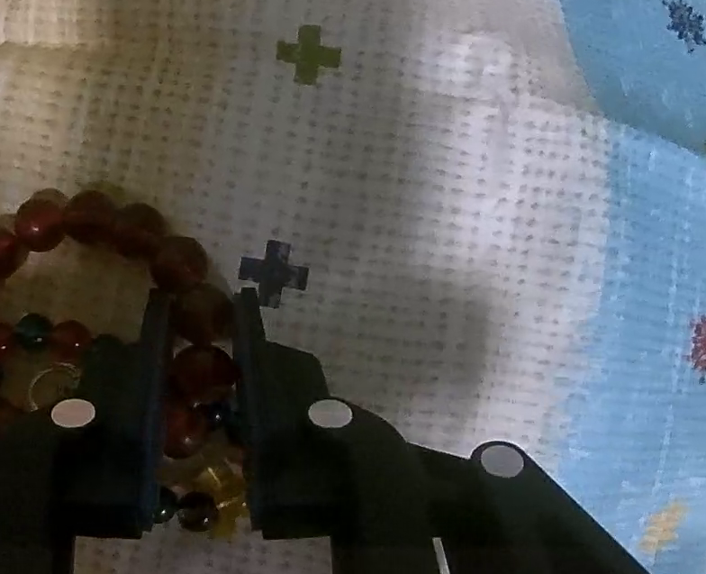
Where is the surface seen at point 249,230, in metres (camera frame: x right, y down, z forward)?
(-0.024, -0.013, 0.127)

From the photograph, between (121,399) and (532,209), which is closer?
(121,399)

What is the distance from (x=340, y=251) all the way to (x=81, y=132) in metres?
0.071

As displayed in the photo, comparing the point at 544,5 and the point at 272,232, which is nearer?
the point at 272,232

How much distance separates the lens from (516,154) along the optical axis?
138mm

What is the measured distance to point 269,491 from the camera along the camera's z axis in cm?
7.3

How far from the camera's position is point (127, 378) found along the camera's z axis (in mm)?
85

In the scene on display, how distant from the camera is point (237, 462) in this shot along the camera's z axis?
0.121 metres

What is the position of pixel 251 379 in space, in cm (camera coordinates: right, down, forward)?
(-1.6, 1.6, 9.2)

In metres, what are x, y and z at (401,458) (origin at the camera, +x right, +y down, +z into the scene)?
(0.008, 0.024, 0.076)

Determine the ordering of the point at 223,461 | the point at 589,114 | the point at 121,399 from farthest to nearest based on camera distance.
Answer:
the point at 589,114 → the point at 223,461 → the point at 121,399

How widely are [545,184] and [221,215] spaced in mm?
83

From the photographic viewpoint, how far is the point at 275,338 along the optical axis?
0.414 ft

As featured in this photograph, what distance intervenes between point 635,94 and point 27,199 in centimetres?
17.9

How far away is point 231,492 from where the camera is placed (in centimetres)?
11.9

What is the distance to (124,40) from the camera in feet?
0.408

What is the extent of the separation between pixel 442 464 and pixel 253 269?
6.6cm

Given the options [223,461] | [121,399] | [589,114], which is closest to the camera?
[121,399]

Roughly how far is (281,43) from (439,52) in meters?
0.043

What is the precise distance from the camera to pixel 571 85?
0.146 metres

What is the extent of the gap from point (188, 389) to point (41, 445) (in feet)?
0.149

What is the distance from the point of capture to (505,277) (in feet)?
0.444

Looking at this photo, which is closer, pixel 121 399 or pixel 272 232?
pixel 121 399
